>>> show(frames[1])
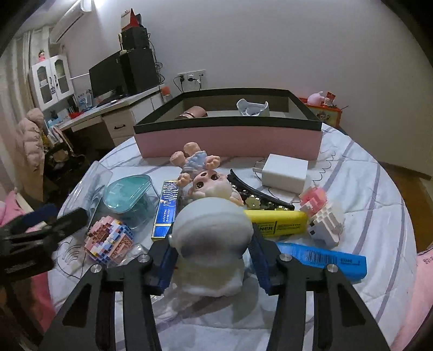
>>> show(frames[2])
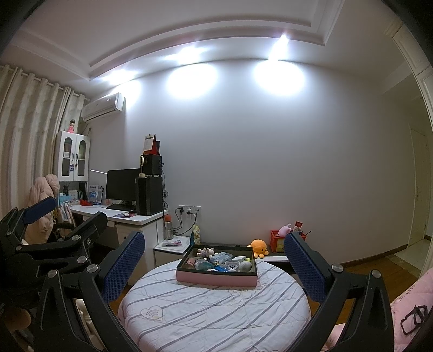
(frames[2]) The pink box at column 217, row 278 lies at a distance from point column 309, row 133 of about 64.7 inches.
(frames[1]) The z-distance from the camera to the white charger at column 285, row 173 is 6.2 inches.
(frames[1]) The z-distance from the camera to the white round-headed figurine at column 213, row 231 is 3.3 inches.
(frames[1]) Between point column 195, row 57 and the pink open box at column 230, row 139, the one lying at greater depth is point column 195, row 57.
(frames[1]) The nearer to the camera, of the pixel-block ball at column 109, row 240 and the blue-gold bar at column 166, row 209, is the pixel-block ball.
